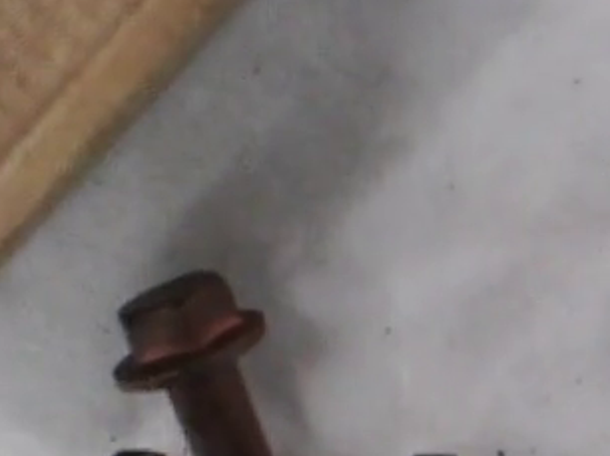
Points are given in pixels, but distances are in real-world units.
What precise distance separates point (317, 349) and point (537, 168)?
3.8 centimetres

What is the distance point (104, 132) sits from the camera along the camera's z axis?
93 millimetres

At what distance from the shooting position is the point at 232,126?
13.1cm

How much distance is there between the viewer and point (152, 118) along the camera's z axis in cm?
13.0

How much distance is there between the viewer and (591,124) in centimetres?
13.0

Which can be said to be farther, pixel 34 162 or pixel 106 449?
pixel 106 449

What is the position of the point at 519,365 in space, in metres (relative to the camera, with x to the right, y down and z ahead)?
(0.029, 0.019, 0.135)

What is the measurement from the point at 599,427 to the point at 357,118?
5.3cm

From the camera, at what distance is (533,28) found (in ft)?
0.42

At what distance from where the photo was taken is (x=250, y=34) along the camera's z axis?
129mm

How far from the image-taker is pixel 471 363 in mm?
135

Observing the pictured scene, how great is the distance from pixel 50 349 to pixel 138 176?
0.090 ft

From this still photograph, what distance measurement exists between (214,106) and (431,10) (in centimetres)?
3.1

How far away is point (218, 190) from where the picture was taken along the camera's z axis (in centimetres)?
13.2

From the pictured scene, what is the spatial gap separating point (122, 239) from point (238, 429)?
0.03 m

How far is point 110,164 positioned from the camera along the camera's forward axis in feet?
0.43

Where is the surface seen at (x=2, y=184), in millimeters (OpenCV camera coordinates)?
(-29, -4, 93)

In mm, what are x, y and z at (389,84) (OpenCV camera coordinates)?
(11, -19, 130)

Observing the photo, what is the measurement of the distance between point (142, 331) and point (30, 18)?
0.04 metres

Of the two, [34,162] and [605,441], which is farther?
[605,441]

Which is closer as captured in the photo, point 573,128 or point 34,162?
point 34,162
